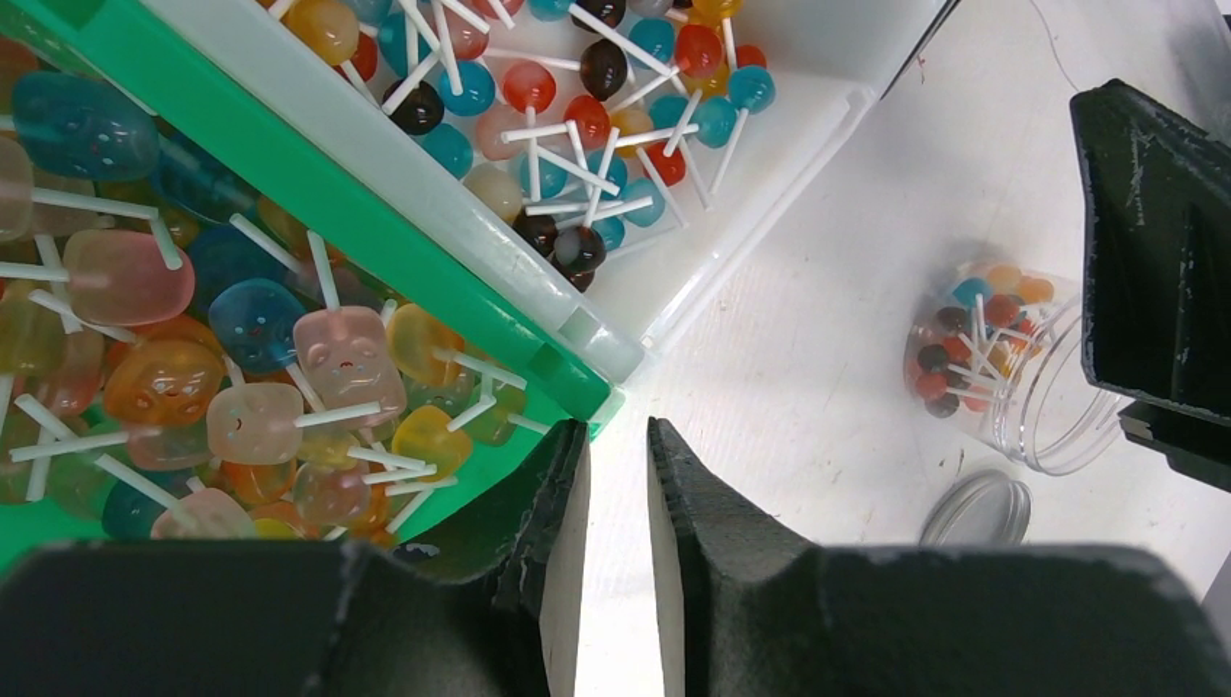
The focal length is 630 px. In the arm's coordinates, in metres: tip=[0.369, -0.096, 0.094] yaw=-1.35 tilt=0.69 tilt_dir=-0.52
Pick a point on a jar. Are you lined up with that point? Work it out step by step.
Jar: pixel (993, 378)
Spot straight below the gripper: (531, 353)
Gap right in the picture ≈ 0.206 m
Gap up in the picture ≈ -0.042 m
Picture right, in the arm's axes = (cos(yaw), sin(yaw)) = (cos(-1.35), sin(-1.35)) = (0.219, -0.976)
Picture up, in the arm's axes = (-sin(yaw), cos(yaw)) = (0.976, 0.219)
Move = gap right × picture right + gap up × picture up = 0.206 × (0.219, -0.976) + (-0.042) × (0.976, 0.219) = (0.004, -0.210) m
Target = tip + move = (0.369, -0.096) + (0.004, -0.210) = (0.373, -0.306) m
Distance to move = √(0.004² + (-0.210)²) = 0.210 m
Lined up (within 0.02 m)? 0.210 ≥ 0.02, so no
